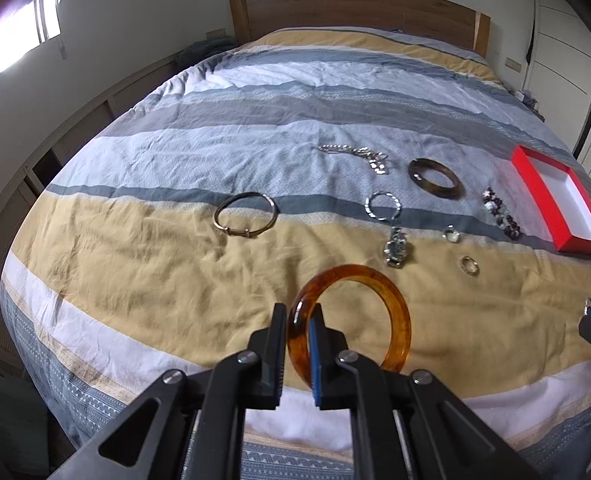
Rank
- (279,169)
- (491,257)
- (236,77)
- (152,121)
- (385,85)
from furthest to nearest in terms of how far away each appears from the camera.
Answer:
(236,77) > (385,85) > (152,121) > (279,169) > (491,257)

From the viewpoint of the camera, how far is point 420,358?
0.153 meters

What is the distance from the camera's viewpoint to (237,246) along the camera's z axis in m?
0.233

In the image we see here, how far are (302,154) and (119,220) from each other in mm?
269

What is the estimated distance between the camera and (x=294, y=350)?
108mm

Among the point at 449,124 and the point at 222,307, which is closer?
the point at 222,307

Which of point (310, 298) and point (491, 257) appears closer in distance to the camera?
point (310, 298)

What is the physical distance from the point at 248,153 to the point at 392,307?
28.6 centimetres

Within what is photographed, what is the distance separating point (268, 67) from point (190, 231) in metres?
0.747

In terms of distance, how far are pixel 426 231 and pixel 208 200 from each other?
0.250m

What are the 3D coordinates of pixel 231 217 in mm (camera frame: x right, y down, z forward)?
(-70, -25, 258)

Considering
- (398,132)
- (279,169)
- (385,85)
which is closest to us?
(279,169)

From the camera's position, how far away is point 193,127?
1.364 ft

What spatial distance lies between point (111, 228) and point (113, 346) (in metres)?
0.167

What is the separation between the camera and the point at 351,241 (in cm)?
22.6

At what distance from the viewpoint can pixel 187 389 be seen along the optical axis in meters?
0.060

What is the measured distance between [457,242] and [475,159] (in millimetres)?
207

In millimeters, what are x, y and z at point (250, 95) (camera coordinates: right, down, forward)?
(-110, -354, 509)

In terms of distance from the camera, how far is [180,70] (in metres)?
1.317

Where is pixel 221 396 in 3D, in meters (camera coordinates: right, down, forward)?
(-0.020, 0.042, 0.053)

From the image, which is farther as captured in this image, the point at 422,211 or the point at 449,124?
the point at 449,124

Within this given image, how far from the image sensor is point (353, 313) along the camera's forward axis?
0.182m

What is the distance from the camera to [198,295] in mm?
205
